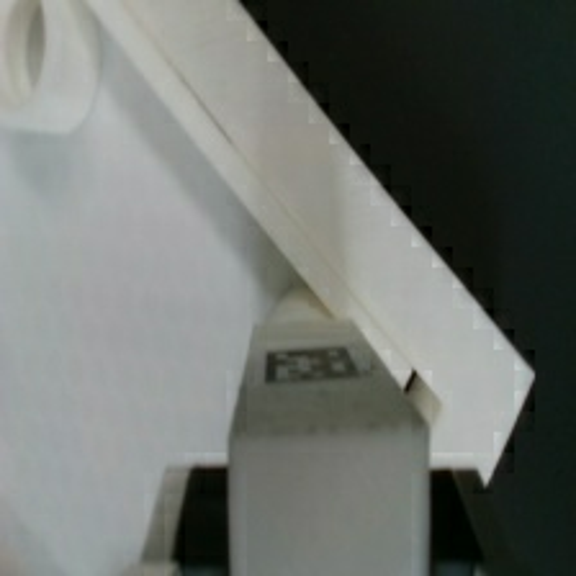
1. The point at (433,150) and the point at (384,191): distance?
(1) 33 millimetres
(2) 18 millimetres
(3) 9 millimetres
1
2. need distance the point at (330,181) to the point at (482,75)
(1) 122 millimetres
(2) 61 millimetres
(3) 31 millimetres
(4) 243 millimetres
2
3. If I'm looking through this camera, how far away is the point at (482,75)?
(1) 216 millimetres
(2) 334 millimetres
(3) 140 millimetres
3
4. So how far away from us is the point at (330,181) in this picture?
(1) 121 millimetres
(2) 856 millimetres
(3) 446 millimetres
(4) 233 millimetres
1
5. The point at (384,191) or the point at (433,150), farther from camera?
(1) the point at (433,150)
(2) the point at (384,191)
1
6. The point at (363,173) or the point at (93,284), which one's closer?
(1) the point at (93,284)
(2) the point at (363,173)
2
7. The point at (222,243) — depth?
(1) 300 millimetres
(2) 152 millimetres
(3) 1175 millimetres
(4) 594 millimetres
2
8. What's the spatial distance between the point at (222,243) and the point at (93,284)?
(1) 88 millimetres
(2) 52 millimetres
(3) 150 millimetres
2
